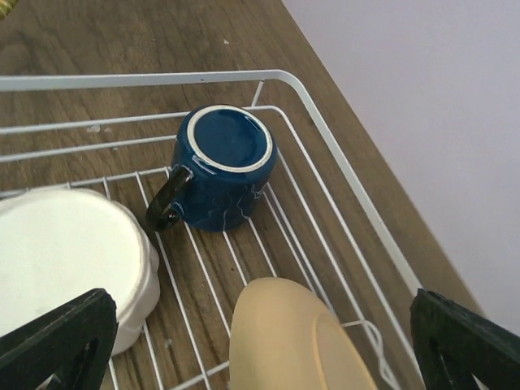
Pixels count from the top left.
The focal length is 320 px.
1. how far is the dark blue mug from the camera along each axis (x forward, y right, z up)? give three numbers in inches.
9.8, -1.0, 1.4
